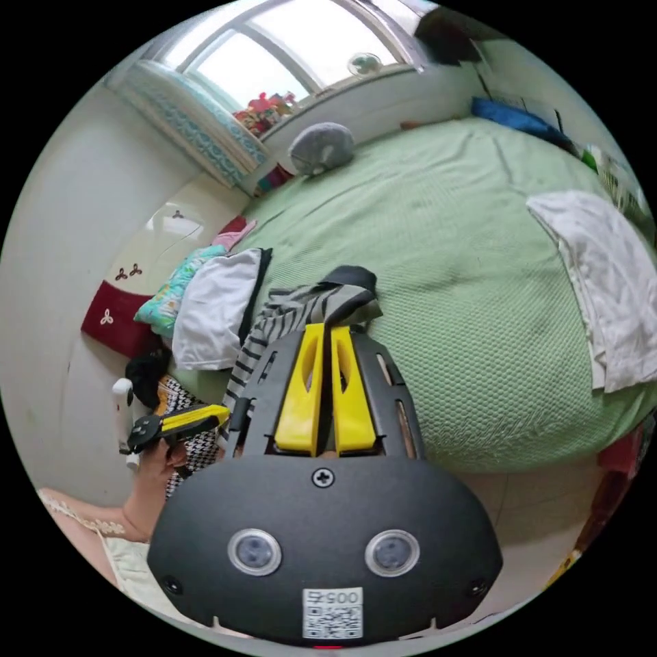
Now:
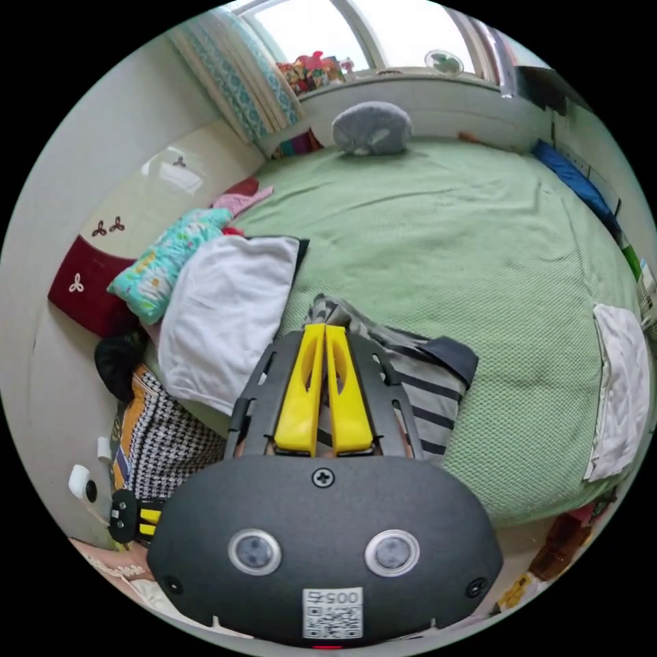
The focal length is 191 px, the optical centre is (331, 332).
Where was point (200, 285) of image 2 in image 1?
[197, 291]
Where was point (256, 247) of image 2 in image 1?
[232, 260]
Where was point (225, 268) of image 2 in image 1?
[213, 277]
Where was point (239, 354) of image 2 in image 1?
[219, 324]
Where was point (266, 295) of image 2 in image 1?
[239, 288]
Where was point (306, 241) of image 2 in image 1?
[270, 250]
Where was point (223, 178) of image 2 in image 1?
[217, 221]
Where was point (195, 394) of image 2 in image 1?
[195, 364]
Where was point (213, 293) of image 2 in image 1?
[206, 293]
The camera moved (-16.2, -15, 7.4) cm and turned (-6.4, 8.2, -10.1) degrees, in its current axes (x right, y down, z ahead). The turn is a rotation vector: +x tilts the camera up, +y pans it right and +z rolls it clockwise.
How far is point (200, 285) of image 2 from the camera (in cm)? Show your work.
Match in image 1: (197, 291)
Lens distortion: too large to triangulate
Depth by eye ~ 32.6 cm
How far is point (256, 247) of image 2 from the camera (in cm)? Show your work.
Match in image 1: (232, 260)
Lens distortion: too large to triangulate
Depth by eye ~ 36.4 cm
